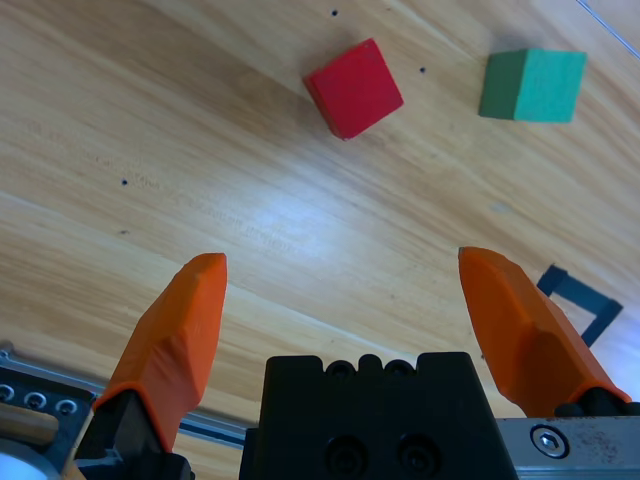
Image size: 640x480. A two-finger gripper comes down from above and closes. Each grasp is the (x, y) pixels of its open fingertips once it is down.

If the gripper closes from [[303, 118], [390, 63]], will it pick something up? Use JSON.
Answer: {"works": true}

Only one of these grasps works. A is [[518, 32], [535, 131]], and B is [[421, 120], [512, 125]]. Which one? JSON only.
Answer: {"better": "A", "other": "finger_hits_object"}

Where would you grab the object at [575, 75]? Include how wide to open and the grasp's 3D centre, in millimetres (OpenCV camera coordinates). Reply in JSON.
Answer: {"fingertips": [[510, 132], [530, 39]], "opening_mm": 58, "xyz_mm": [134, -104, 260]}

